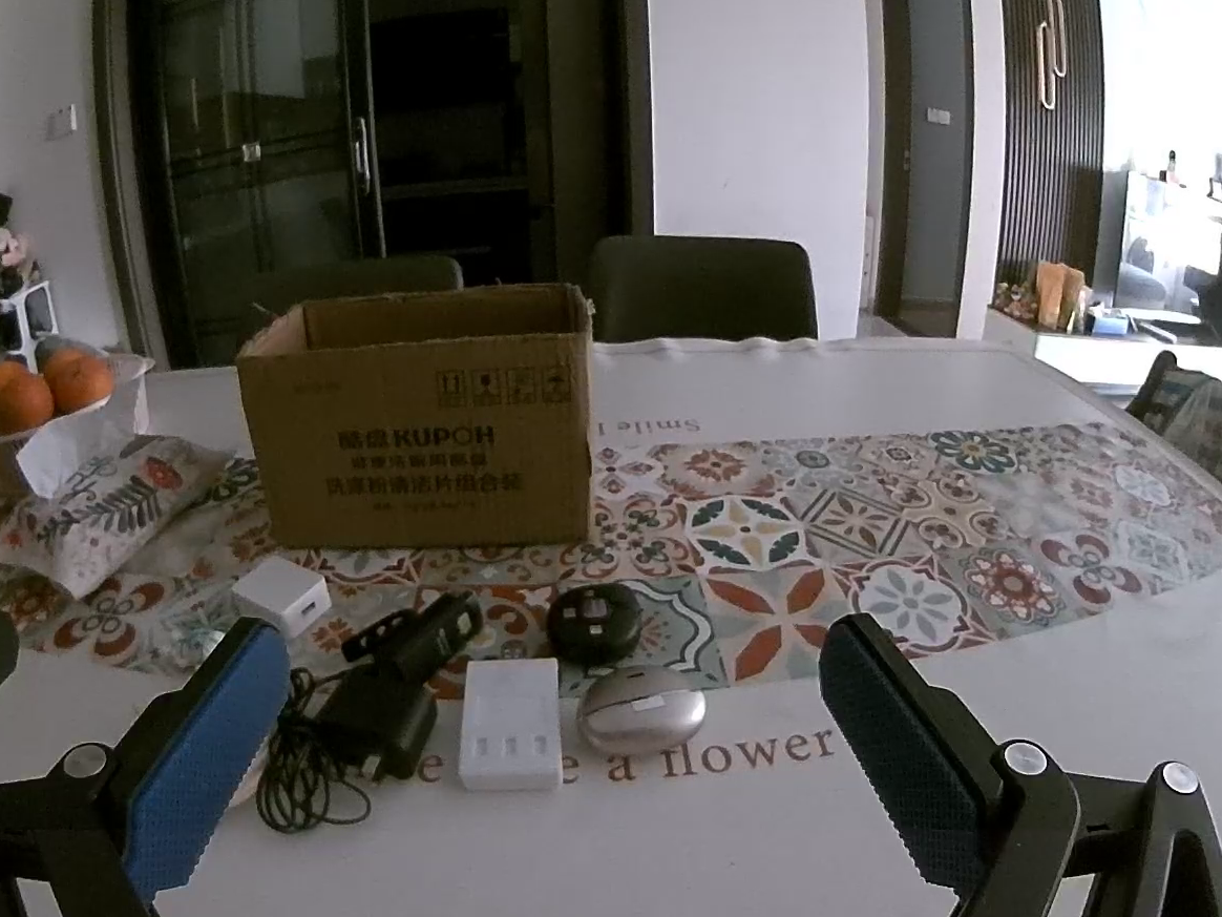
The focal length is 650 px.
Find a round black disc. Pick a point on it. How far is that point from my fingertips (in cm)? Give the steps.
Where the fingertips would meet: at (556, 614), depth ≈ 12.9 cm
Round black disc: at (595, 622), depth ≈ 34.1 cm
Ahead = object depth - fingertip depth = 34.1 - 12.9 = 21.2 cm
Right of the fingertips ≈ 2.3 cm
Down from the fingertips ≈ 6.5 cm
Distance = sqrt(ahead^2 + right^2 + down^2) = sqrt(21.2^2 + 2.3^2 + 6.5^2) = 22.3 cm
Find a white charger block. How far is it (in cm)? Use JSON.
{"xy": [508, 724], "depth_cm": 29.0}
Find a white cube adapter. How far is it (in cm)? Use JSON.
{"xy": [282, 598], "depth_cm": 36.8}
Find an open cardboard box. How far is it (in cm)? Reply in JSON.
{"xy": [427, 428], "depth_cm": 40.3}
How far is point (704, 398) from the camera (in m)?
0.673
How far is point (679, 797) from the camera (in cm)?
26.3
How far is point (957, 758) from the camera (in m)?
0.064
